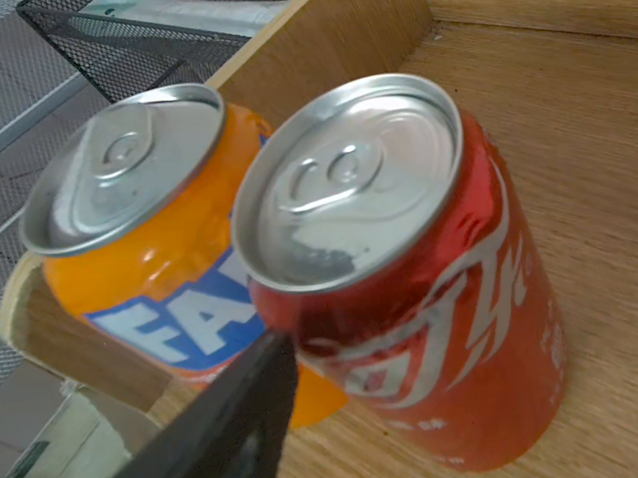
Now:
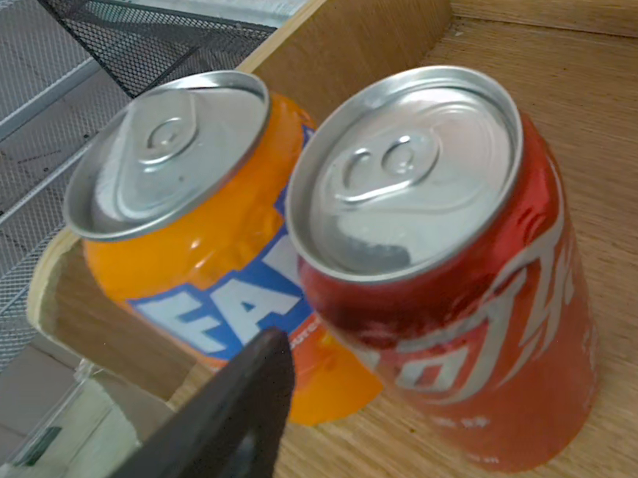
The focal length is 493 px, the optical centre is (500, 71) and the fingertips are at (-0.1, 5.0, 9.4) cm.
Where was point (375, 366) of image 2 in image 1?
[325, 373]
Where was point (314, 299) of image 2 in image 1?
[261, 309]
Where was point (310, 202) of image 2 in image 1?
[259, 213]
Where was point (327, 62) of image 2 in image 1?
[303, 70]
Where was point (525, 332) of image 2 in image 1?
[471, 335]
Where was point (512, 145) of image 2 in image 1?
[453, 151]
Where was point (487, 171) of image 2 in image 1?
[429, 178]
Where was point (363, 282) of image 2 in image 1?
[301, 292]
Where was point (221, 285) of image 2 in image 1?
[177, 296]
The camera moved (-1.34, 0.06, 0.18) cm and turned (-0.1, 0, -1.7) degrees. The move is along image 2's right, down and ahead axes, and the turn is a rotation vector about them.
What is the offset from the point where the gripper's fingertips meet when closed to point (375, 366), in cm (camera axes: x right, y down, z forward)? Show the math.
Match in image 1: (325, 373)
Lens distortion: small
Corrected for the turn = (325, 373) rotated by (0.1, 0, 1.7) degrees = (316, 367)
Shift in x = 316 - 375 = -59 px
Pixels from centre = 316 - 500 = -184 px
Depth = (focal length × move right - pixels from centre × move ahead) / shift = (493 × (-1.34) - (-184) × 0.18) / (-59) = (-660.62 - (-33.12)) / (-59) = -627.5 / (-59) = 10.6 cm
Right of the camera ≈ -2.7 cm
Down from the camera ≈ 6.0 cm
Offset = (right, down, depth) - fingertips = (-2.7, 6.0, 10.6) - (-0.1, 5.0, 9.4) = (-2.6, 1.0, 1.2) cm
Between the fingers? maybe
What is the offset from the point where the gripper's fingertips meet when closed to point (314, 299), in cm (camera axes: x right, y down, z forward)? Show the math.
Match in image 1: (261, 309)
Lens distortion: small
Corrected for the turn = (261, 309) rotated by (0.1, 0, 1.7) degrees = (254, 301)
Shift in x = 254 - 314 = -60 px
Pixels from centre = 254 - 500 = -246 px
Depth = (focal length × move right - pixels from centre × move ahead) / shift = (493 × (-1.34) - (-246) × 0.18) / (-60) = (-660.62 - (-44.28)) / (-60) = -616.34 / (-60) = 10.3 cm
Right of the camera ≈ -3.9 cm
Down from the camera ≈ 4.5 cm
Offset = (right, down, depth) - fingertips = (-3.9, 4.5, 10.3) - (-0.1, 5.0, 9.4) = (-3.8, -0.5, 0.9) cm
Between the fingers? maybe
